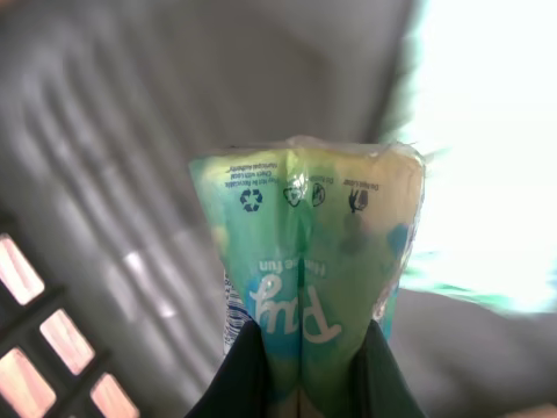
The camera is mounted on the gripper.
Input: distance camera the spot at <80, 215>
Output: 0.159 metres
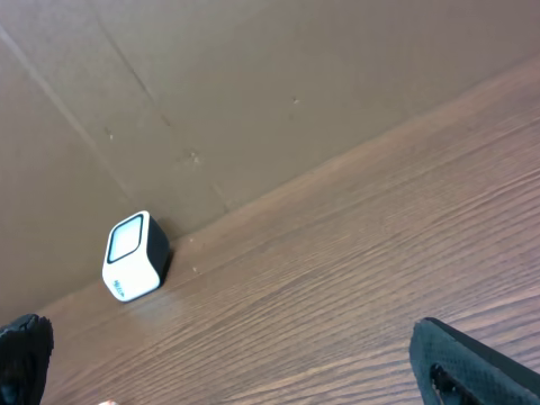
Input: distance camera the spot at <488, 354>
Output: 0.076 metres
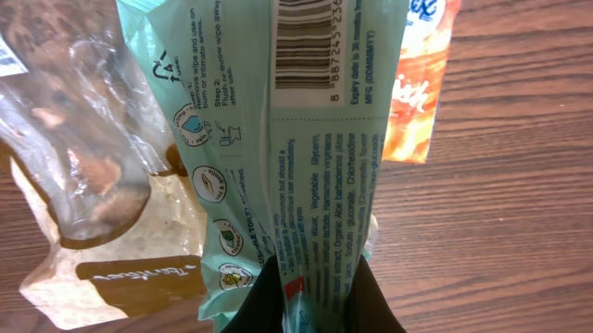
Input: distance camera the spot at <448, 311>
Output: 0.220 metres
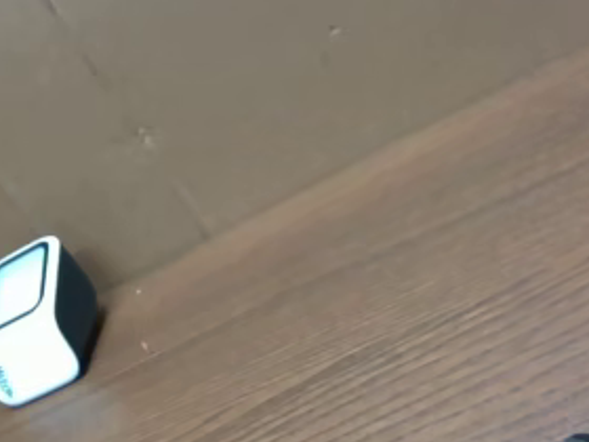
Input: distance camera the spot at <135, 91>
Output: 0.597 metres
